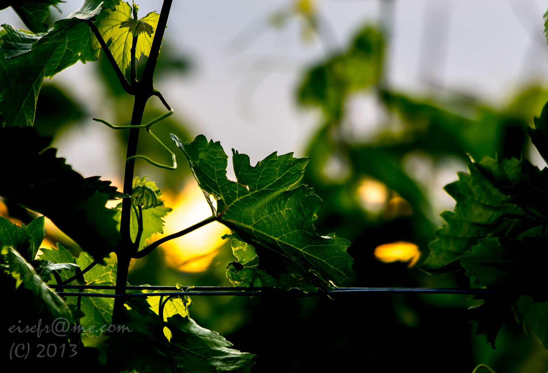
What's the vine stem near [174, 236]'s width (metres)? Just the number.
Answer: 0.003
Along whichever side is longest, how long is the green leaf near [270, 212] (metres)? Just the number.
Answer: 0.168
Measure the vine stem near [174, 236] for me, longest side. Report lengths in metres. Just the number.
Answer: 0.067
